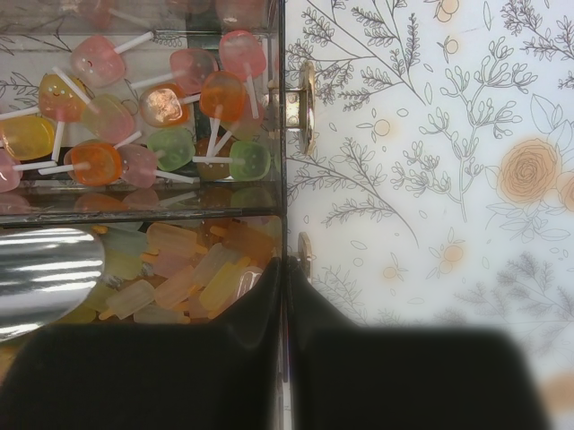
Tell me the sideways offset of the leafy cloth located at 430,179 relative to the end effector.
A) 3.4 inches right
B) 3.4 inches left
A
